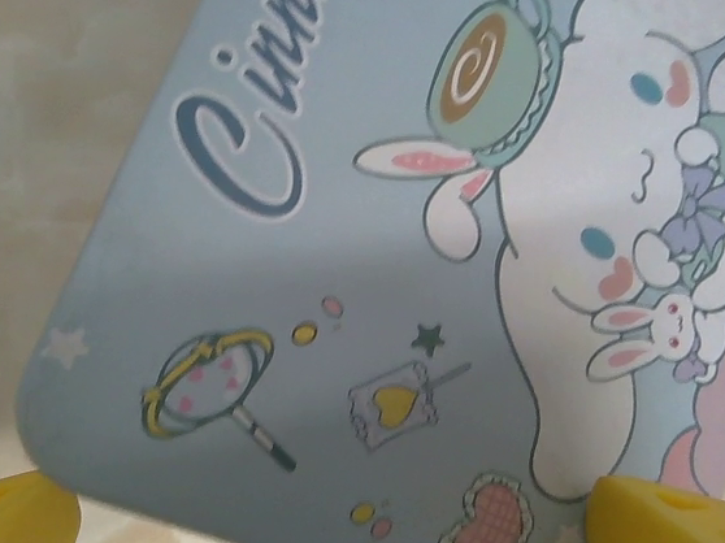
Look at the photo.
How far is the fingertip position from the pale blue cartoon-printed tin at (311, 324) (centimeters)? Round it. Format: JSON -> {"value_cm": 3}
